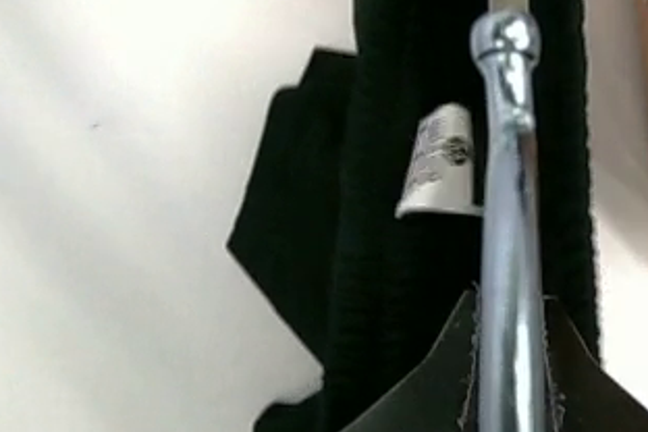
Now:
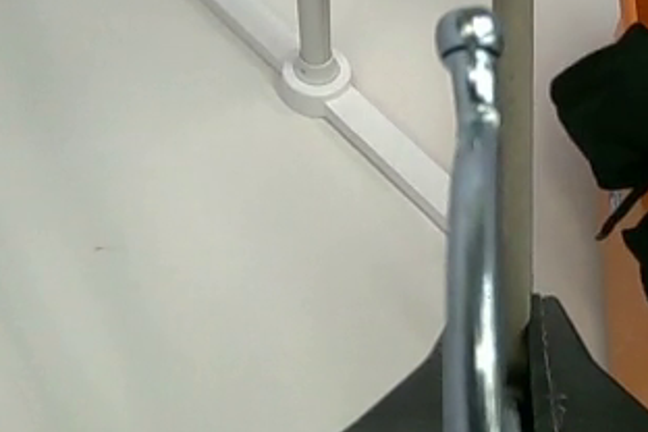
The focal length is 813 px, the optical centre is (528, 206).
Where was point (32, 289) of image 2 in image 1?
[41, 182]
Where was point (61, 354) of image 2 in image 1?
[89, 244]
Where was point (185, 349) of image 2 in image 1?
[210, 219]
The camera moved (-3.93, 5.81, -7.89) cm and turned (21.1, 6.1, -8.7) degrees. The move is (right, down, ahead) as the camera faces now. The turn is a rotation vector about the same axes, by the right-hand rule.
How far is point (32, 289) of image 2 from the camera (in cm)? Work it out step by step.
In image 1: (41, 182)
Lens distortion: too large to triangulate
Estimated depth ≈ 54.1 cm
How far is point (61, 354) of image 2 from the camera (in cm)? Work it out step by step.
In image 1: (89, 244)
Lens distortion: small
With the camera's turn undone = (89, 244) rotated by (-21.1, -6.1, 8.7) degrees = (-96, 489)
Parallax in x = -96 - 61 = -157 px
Pixels from centre = -96 - 528 = -624 px
Depth = (focal length × move right - pixels from centre × move ahead) / parallax = (813 × (-3.93) - (-624) × (-7.89)) / (-157) = (-3195.09 - 4923.36) / (-157) = -8118.45 / (-157) = 51.7 cm
